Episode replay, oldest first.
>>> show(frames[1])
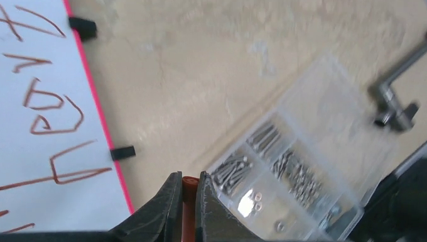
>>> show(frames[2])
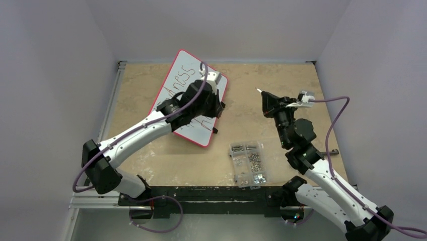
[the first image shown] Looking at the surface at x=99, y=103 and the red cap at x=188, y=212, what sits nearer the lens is the red cap at x=188, y=212.
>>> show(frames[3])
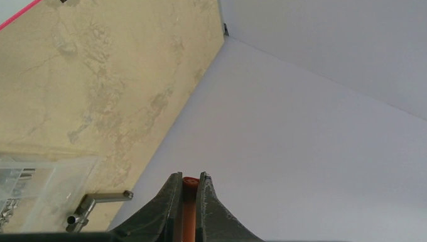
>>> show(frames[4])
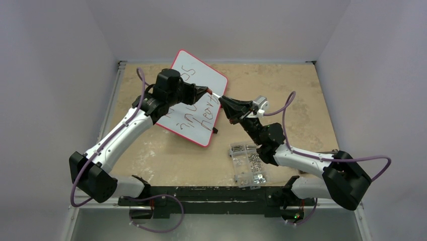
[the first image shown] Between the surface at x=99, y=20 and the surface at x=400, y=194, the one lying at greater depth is the surface at x=400, y=194.
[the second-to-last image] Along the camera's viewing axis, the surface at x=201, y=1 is 638 mm out.
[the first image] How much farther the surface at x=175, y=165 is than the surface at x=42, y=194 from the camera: 108 mm.
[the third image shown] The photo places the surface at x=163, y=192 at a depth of 110 mm.
